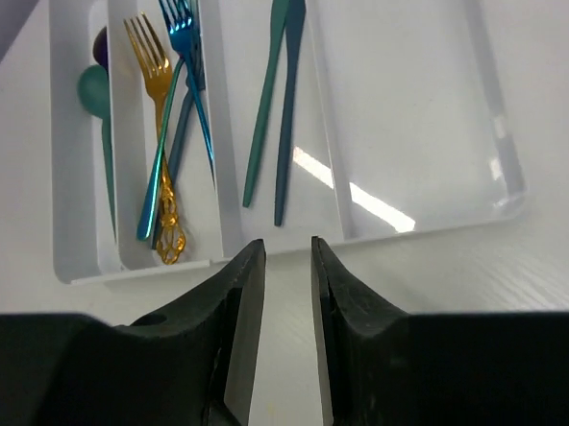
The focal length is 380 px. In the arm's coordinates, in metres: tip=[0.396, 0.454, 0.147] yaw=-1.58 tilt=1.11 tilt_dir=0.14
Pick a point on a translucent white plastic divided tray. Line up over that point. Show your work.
Translucent white plastic divided tray: pixel (405, 148)
Where the gripper would land: (342, 260)
Offset right in the picture ≈ 0.045 m
Offset up in the picture ≈ 0.071 m
Picture right, in the arm's axes = (cos(yaw), sin(yaw)) = (cos(-1.58), sin(-1.58)) = (-0.009, -1.000)
Picture up, in the arm's axes = (-sin(yaw), cos(yaw)) = (1.000, -0.009)
Move = offset right × picture right + offset up × picture up = 0.045 × (-0.009, -1.000) + 0.071 × (1.000, -0.009) = (0.071, -0.046) m
Goal = tip + move = (0.396, 0.454) + (0.071, -0.046) = (0.467, 0.408) m
Distance to move = √(0.071² + (-0.046)²) = 0.085 m
Lined up before moving (within 0.02 m)? 0.085 ≥ 0.02, so no
